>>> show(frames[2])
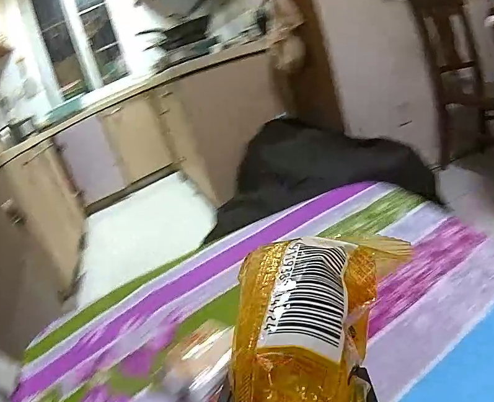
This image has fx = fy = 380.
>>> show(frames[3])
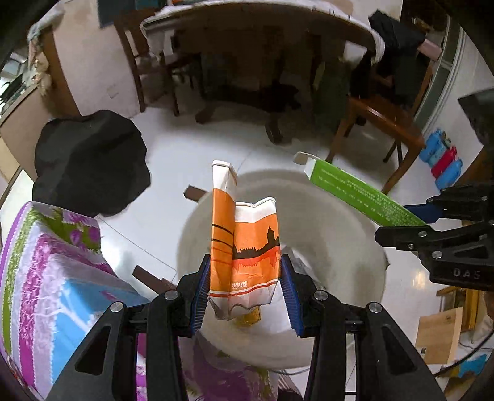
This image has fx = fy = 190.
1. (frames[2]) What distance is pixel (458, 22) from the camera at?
~1.58 m
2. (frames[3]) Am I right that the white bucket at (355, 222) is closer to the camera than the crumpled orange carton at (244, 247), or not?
No
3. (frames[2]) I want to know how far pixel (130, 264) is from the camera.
~1.89 m
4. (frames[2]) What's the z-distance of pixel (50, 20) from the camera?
~2.91 m
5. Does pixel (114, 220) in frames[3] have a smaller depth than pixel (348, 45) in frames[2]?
Yes
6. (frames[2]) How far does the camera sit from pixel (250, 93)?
~1.68 m
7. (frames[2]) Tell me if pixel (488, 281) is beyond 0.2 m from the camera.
Yes
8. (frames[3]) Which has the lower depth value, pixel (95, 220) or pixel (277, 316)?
Pixel (277, 316)
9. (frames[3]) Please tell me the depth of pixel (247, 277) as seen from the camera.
~0.11 m
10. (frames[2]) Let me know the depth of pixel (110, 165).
~2.97 m
